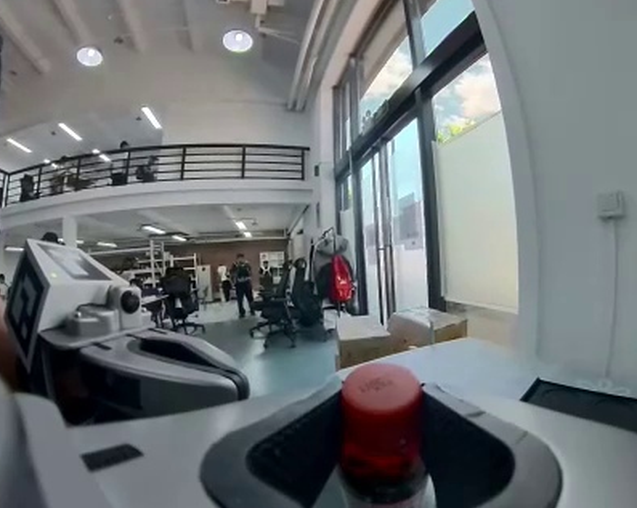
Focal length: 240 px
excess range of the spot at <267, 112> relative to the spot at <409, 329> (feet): 13
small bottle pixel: <382, 452>
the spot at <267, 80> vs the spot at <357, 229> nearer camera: spot at <357, 229>
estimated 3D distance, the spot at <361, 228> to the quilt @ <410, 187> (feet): can't see any quilt
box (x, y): <591, 404>
